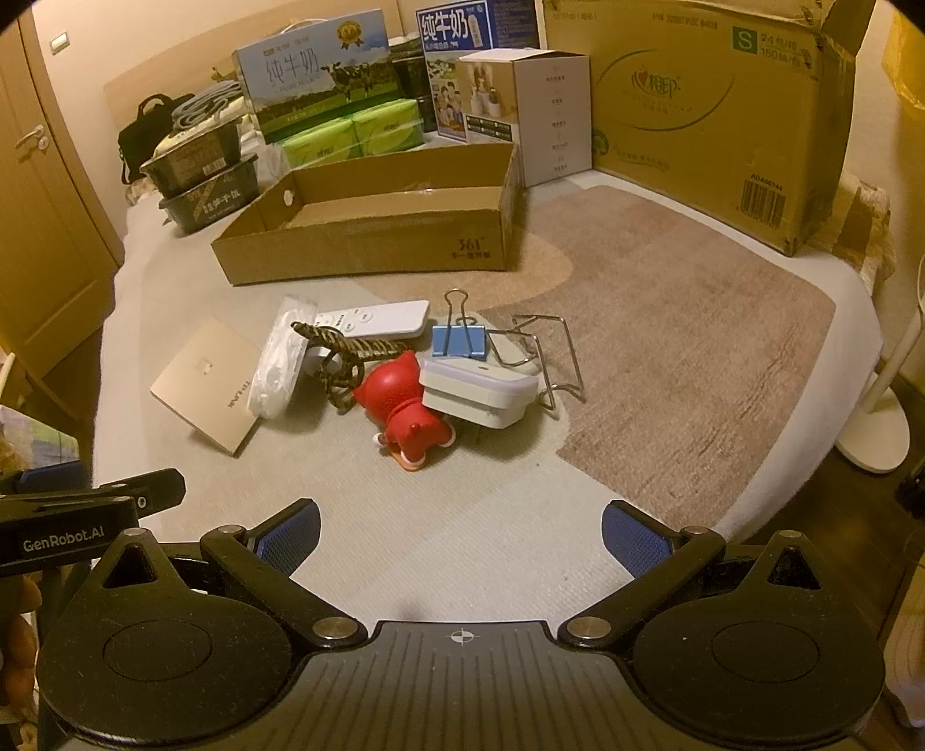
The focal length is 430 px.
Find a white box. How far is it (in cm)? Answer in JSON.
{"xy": [528, 97], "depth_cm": 43.7}
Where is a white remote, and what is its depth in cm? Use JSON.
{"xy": [390, 322], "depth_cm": 34.5}
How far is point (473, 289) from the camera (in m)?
0.392
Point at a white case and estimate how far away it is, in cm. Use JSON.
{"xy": [477, 392], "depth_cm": 24.5}
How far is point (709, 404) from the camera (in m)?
0.272
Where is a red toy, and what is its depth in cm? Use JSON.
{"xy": [390, 394], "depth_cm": 27.5}
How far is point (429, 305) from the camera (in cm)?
35.2
